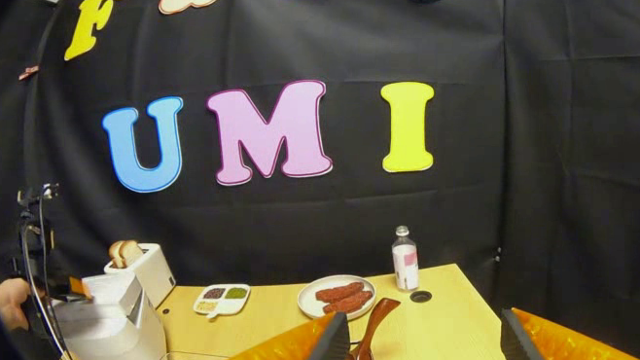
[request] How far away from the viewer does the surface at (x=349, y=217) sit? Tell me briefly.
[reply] The surface at (x=349, y=217) sits about 38 in away.
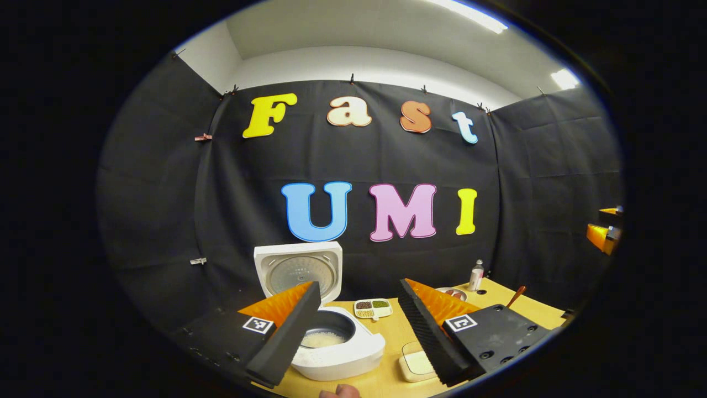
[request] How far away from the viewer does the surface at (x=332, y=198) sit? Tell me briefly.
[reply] The surface at (x=332, y=198) sits about 32 in away.
